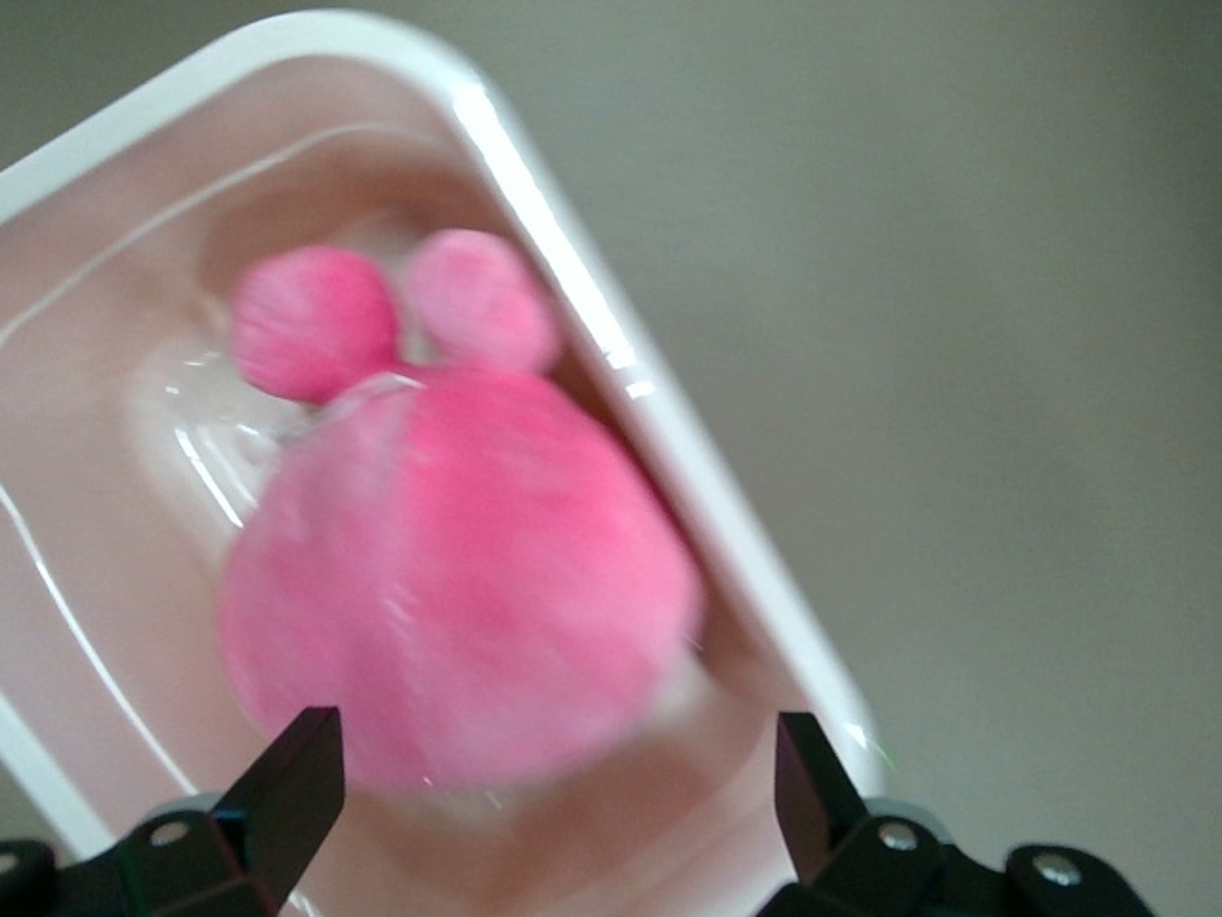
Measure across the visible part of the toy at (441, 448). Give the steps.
Physical size ≈ 17.5 cm
Endpoints: (418, 250), (481, 785)
Size in pixels = √((481 - 418)² + (785 - 250)²) = 539 px
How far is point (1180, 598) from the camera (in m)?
0.402
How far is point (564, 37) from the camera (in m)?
0.346
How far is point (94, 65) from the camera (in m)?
0.334
